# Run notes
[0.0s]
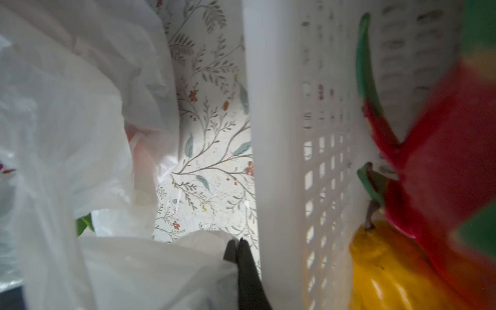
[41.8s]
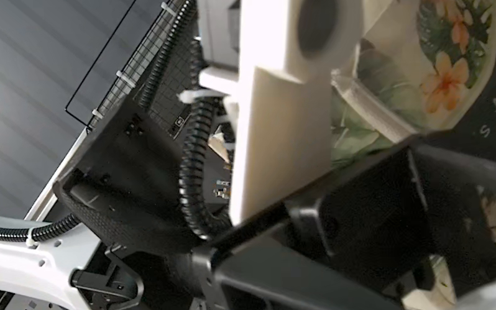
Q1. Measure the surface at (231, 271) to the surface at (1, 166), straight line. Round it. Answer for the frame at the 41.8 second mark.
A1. Around 29 inches

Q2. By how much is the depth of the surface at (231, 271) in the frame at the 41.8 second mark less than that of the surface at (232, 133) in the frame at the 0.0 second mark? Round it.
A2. 3 inches

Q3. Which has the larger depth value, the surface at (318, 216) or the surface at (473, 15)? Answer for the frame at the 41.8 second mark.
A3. The surface at (473, 15)

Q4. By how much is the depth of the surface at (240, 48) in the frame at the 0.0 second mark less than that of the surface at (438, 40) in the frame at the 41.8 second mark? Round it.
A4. 7 inches

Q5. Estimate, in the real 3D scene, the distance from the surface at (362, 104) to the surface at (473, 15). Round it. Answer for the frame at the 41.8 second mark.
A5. Around 5 inches

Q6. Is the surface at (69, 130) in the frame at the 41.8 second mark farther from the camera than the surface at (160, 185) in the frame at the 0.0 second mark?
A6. Yes

